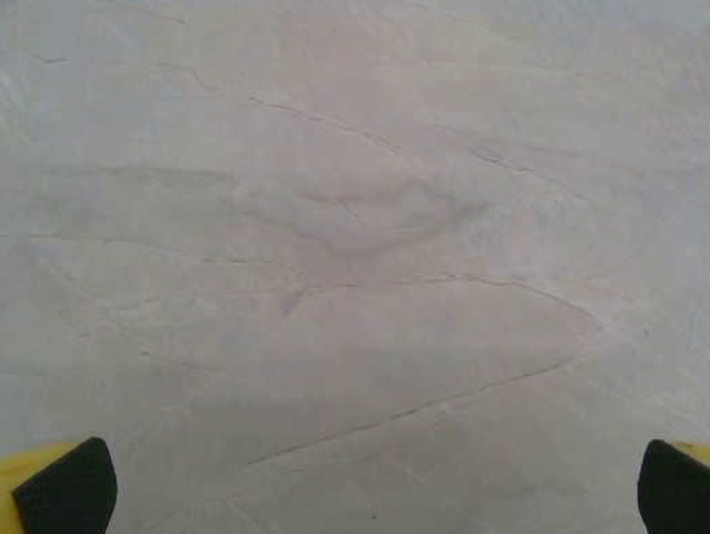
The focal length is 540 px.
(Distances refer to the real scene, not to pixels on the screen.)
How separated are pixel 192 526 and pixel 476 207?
143 millimetres

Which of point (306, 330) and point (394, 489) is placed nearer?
point (394, 489)

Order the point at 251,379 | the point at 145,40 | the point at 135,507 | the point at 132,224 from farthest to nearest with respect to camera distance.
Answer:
the point at 145,40, the point at 132,224, the point at 251,379, the point at 135,507

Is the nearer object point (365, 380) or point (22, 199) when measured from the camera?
point (365, 380)

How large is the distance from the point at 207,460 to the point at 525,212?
5.60 inches

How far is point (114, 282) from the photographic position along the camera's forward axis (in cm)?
18.2

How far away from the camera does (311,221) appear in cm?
20.0

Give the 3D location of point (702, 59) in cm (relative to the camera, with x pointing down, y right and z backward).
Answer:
(-11.1, 18.6, -28.0)

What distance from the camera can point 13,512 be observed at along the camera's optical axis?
0.229 ft

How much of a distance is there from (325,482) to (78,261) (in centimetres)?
11.4

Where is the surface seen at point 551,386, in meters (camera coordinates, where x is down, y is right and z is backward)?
(0.037, 0.060, -0.162)

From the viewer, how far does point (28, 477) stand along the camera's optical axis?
75 mm

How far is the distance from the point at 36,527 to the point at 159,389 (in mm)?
85

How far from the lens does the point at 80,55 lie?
0.862 ft

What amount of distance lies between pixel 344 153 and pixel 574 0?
7.77 inches

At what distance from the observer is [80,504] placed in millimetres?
84

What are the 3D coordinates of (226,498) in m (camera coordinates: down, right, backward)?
(0.061, -0.033, -0.141)

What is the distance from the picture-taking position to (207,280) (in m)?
0.183

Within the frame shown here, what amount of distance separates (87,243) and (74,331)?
0.119 ft

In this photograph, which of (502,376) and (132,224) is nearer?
(502,376)

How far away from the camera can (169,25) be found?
282mm

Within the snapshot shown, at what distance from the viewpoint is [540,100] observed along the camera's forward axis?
0.252 m

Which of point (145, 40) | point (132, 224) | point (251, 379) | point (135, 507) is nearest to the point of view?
point (135, 507)
